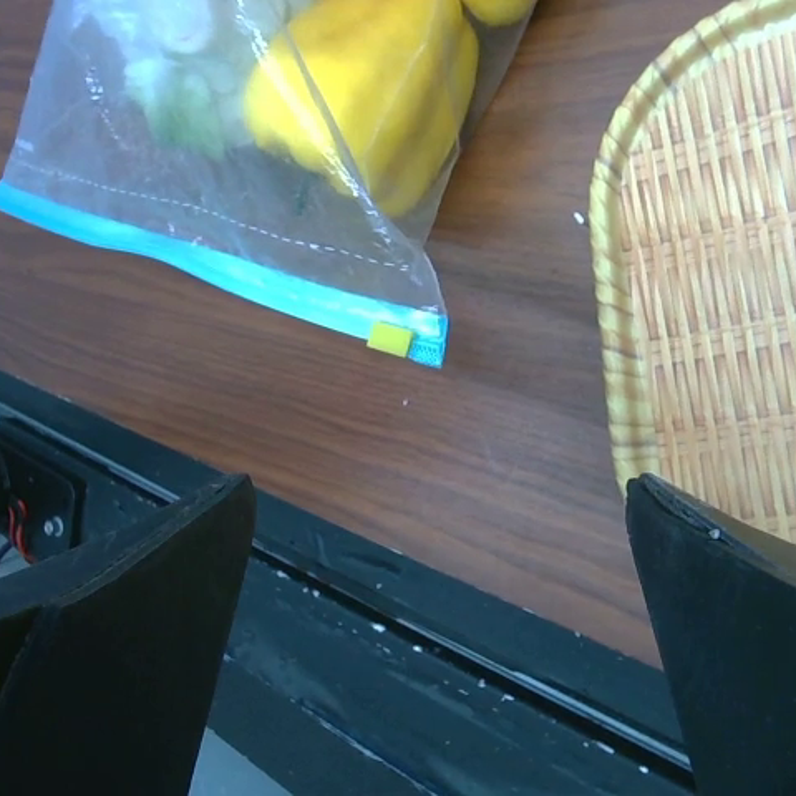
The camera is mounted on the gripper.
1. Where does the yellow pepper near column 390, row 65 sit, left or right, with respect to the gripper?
Left
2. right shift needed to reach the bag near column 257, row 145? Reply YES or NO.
NO
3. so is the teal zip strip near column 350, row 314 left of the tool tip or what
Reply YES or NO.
YES
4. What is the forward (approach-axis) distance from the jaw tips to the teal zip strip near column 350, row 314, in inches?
~2.9 in
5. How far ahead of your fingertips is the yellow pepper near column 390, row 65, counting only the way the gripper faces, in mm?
~155 mm
